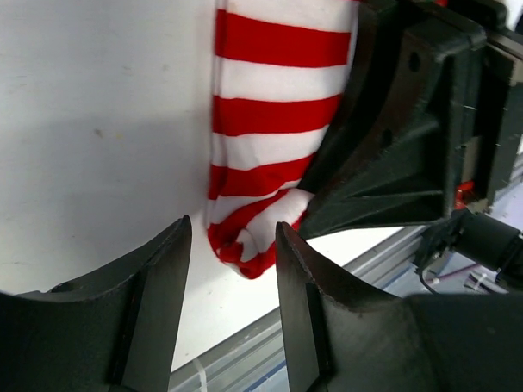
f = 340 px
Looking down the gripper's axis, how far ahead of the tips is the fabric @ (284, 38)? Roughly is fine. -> Approximately 6 cm.
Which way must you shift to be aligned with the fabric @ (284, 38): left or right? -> Pretty sure it's right.
